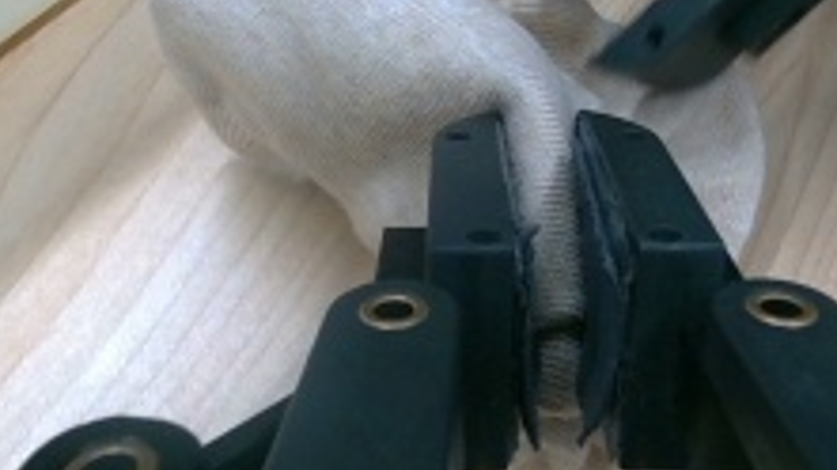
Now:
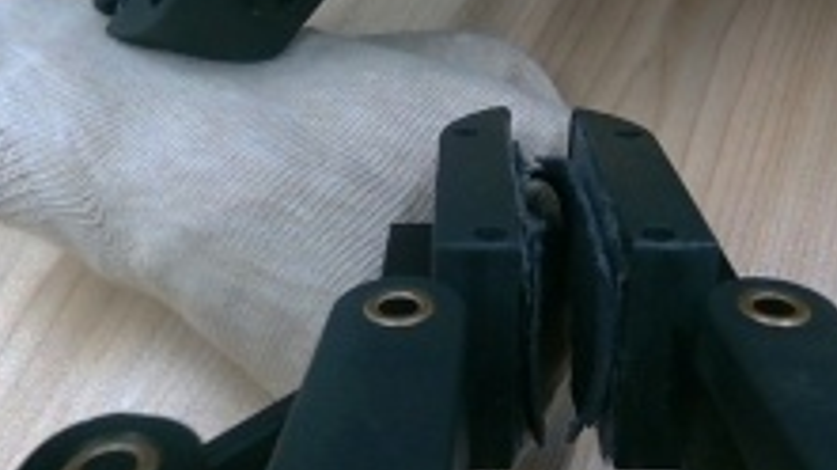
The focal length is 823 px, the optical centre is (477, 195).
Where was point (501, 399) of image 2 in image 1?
on the gripper
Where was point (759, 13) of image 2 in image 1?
out of view
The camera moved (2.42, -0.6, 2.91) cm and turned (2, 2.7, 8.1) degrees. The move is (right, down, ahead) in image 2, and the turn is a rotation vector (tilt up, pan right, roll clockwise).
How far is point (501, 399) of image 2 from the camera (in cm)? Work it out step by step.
Match in image 1: it moves with the camera, so can't triangulate
Depth by eye ≈ 7.7 cm
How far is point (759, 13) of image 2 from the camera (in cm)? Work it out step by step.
Match in image 1: out of view, so can't triangulate
Depth by eye ≈ 15.7 cm
